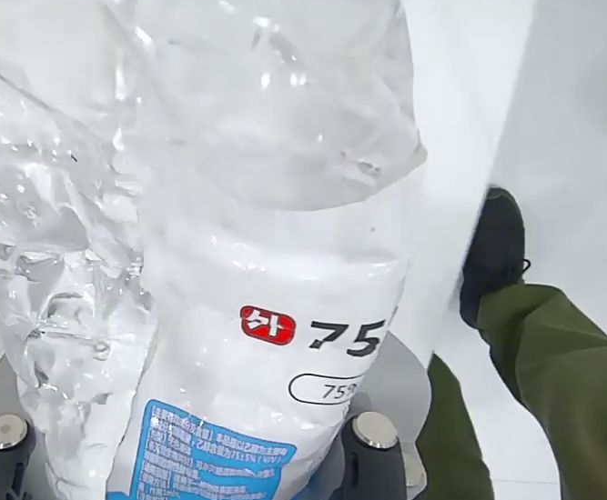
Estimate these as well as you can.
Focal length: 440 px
**Question:** Where along the depth axis is point 521,189, counting from the camera? Measure in mm. A rough figure will do. Answer in JSON.
**Answer:** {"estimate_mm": 837}

**Question:** how far is it point 546,3 to point 546,61
Measure in mm. A rough figure will do. Answer in JSON.
**Answer:** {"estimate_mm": 78}

**Question:** Say how much deeper point 546,3 sits than point 526,43. Measure in mm. A rough figure will do. Answer in JSON.
**Answer:** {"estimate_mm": 567}

**Question:** how much farther is point 551,25 compared to point 428,145
Measure in mm. A rough figure will do. Answer in JSON.
**Answer:** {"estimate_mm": 568}

**Question:** Estimate the true distance between point 447,166 and point 428,145. Measure in mm. A rough figure will do. Answer in JSON.
**Answer:** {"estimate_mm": 11}

**Question:** Along the viewing direction, how far away is point 546,61? Measure in mm. A rough figure will do. Answer in JSON.
**Answer:** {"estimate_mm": 760}

